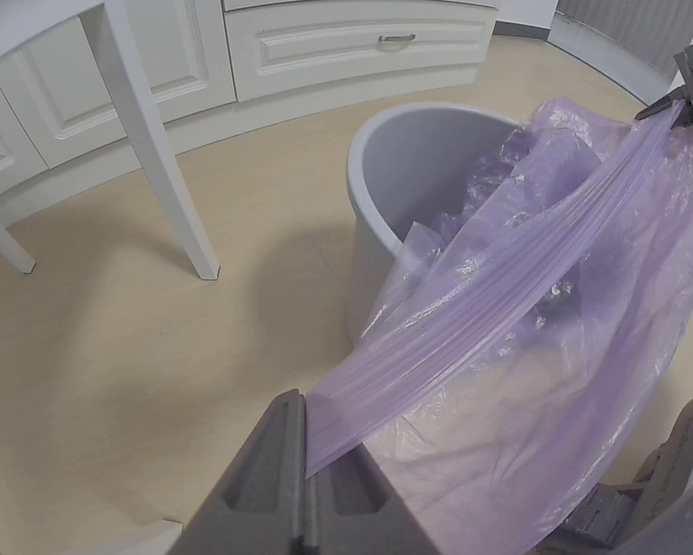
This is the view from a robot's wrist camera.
Which has more distance from the camera: the spot at pixel 237,333 or the spot at pixel 283,199? Answer: spot at pixel 283,199
Which has more distance from the camera: the spot at pixel 199,145 or the spot at pixel 277,304? Answer: spot at pixel 199,145
Which has more distance from the camera: the spot at pixel 57,385 or the spot at pixel 70,118? Answer: spot at pixel 70,118
From this vantage point, how far off is the spot at pixel 194,49, in m? Just the number. Answer: 0.378
How far is it from the spot at pixel 283,199 over to the spot at pixel 70,118, in m? Just the number. Answer: 0.419
So how far is the spot at pixel 199,145 from the spot at pixel 194,49, in m? Just the number. Answer: 0.209
